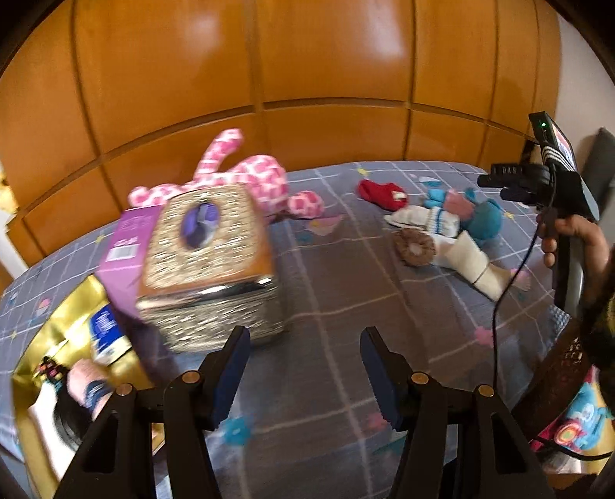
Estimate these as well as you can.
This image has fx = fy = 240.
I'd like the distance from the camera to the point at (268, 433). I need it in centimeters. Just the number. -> 15.8
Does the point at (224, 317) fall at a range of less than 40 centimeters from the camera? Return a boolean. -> true
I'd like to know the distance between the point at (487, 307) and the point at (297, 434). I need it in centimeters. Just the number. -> 27.9
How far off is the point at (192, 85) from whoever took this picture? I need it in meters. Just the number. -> 0.357
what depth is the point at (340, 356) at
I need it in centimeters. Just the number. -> 21.6
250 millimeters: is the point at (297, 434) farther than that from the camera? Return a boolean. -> false
